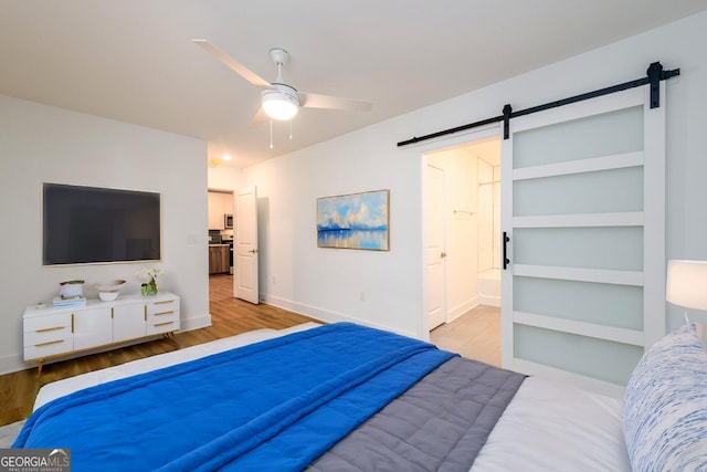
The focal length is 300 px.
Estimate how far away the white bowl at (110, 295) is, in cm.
325.4
